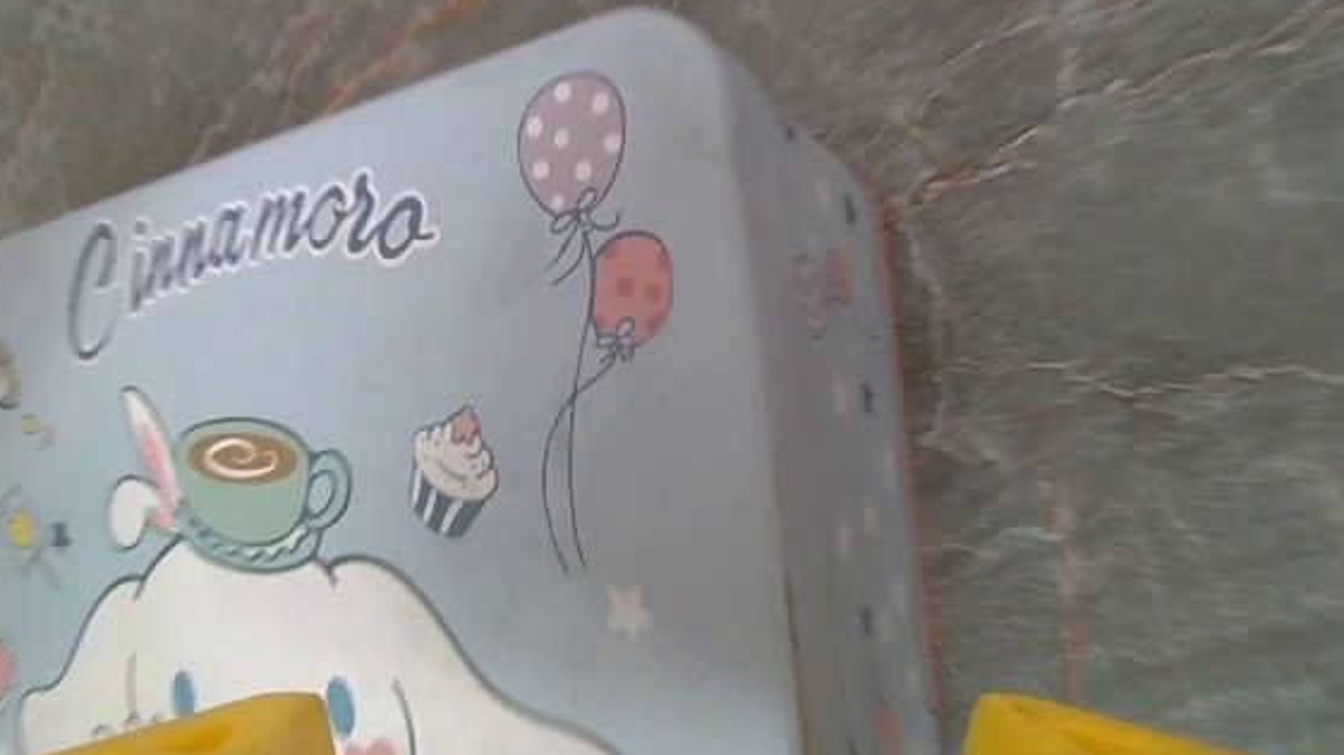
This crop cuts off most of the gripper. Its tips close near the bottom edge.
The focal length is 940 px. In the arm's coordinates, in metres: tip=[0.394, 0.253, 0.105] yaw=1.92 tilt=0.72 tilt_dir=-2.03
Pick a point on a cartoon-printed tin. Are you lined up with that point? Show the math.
Cartoon-printed tin: pixel (461, 411)
Going straight down, the gripper lands at: (700, 708)
Gap right in the picture ≈ -0.034 m
Gap up in the picture ≈ 0.033 m
Picture right, in the arm's axes = (cos(yaw), sin(yaw)) = (cos(1.92), sin(1.92)) = (-0.342, 0.940)
Picture up, in the arm's axes = (-sin(yaw), cos(yaw)) = (-0.940, -0.342)
Move = gap right × picture right + gap up × picture up = -0.034 × (-0.342, 0.940) + 0.033 × (-0.940, -0.342) = (-0.019, -0.043) m
New position = tip + move = (0.394, 0.253) + (-0.019, -0.043) = (0.375, 0.210) m
Distance to move = √((-0.019)² + (-0.043)²) = 0.047 m
Lined up (within 0.02 m)? 0.047 ≥ 0.02, so no
